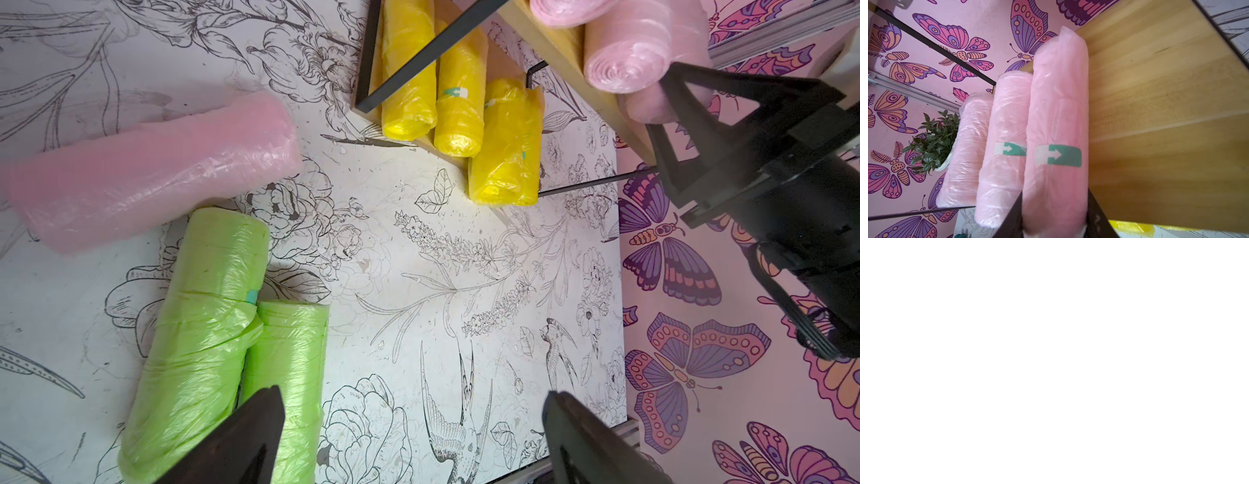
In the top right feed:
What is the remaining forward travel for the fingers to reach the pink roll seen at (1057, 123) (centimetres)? That'd be 0.9 cm.
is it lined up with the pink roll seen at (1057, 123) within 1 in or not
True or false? false
